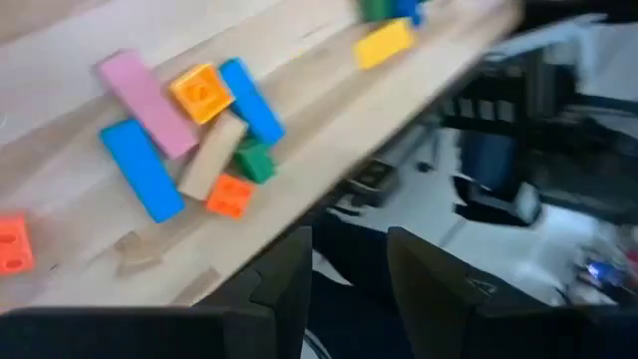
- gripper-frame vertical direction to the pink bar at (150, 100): up
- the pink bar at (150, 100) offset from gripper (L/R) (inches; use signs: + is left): 5.0
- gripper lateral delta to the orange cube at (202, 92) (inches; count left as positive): 3.8
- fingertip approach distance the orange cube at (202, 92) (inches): 5.6
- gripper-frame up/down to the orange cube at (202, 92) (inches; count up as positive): 1.5
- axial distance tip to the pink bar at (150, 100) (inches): 4.9
